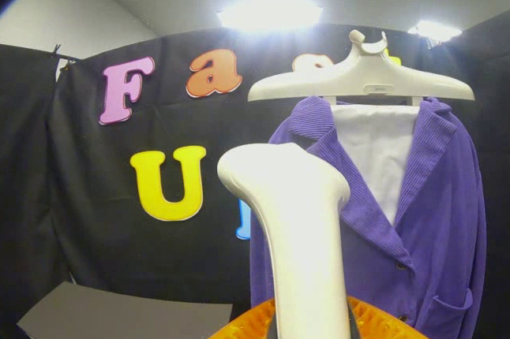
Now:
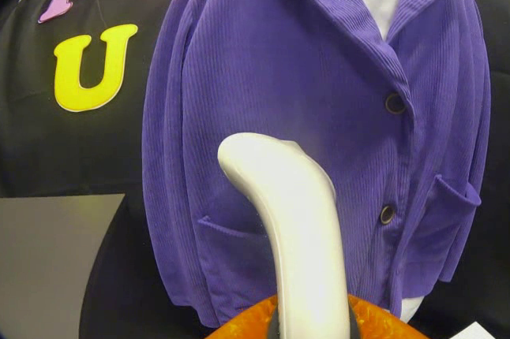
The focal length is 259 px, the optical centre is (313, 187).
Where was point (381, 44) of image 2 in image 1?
[389, 235]
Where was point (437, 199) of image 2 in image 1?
[437, 309]
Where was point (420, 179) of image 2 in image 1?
[424, 298]
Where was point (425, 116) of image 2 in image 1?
[426, 262]
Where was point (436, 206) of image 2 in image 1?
[437, 312]
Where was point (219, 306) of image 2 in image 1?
out of view
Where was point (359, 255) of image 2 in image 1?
out of view
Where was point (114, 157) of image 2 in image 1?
[203, 258]
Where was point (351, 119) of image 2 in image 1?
[375, 276]
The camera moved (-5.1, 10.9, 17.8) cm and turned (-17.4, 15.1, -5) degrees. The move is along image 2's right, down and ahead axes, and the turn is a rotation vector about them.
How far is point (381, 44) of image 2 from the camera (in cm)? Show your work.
Match in image 1: (389, 235)
Lens distortion: too large to triangulate
Estimated depth ~ 18.0 cm
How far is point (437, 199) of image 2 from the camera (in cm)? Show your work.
Match in image 1: (437, 309)
Lens distortion: too large to triangulate
Estimated depth ~ 25.6 cm
